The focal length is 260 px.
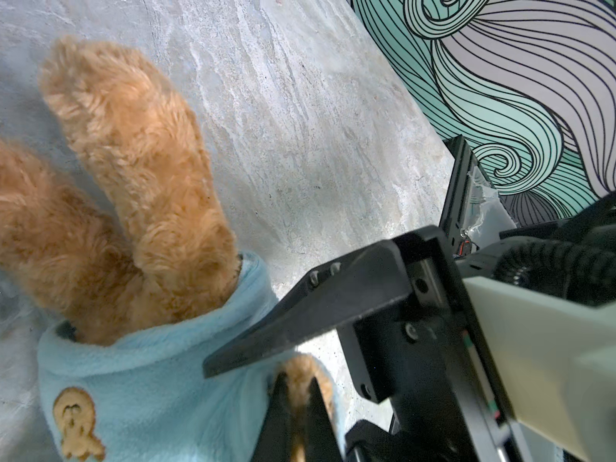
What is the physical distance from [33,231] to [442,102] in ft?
2.10

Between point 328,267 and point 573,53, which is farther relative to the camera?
point 573,53

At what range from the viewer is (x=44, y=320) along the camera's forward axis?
14.9 centimetres

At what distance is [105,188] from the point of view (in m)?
0.12

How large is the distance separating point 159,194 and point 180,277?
0.04 m

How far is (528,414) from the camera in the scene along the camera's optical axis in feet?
0.28

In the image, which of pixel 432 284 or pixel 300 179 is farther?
pixel 300 179

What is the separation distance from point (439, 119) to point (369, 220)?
0.37m

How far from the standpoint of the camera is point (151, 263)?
11.6cm

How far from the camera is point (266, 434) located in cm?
6.4

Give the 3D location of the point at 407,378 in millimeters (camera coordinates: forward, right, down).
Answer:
(113, 43, 59)

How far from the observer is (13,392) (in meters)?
0.14

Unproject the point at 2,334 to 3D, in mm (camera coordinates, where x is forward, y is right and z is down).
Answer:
(137, -177, 56)

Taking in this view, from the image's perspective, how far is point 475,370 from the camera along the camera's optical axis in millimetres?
94

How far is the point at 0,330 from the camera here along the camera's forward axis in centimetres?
13.7

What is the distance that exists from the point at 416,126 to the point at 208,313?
47.6 cm

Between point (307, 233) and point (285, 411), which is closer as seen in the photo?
point (285, 411)

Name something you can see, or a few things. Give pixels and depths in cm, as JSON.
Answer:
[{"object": "light-blue garment", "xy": [151, 384], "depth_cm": 10.6}, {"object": "furry paw", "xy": [301, 368], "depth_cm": 9.1}]
